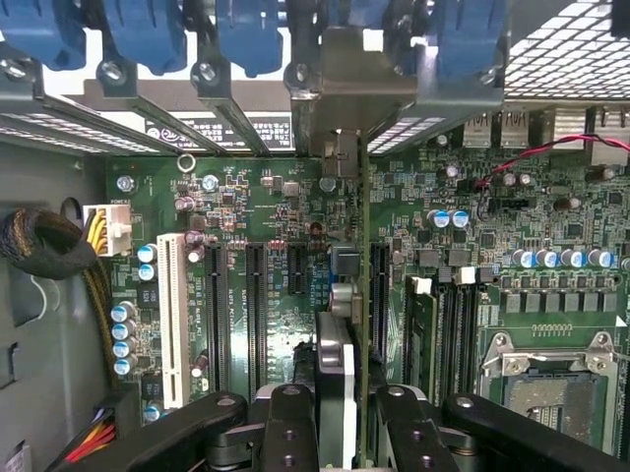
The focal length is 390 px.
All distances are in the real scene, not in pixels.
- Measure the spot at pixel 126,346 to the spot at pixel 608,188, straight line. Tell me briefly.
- About 0.258m, straight-line.
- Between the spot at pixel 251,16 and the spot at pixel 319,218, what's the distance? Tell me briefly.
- Approximately 0.129m.
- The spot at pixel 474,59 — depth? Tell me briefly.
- 0.075m, roughly.
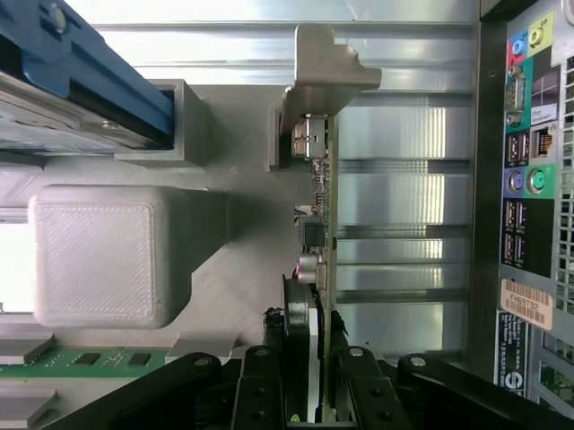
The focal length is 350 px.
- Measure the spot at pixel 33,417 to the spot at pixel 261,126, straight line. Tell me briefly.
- About 0.207m, straight-line.
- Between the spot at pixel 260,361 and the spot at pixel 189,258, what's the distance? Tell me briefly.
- Approximately 0.039m.
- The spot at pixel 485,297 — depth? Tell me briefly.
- 0.201m, roughly.
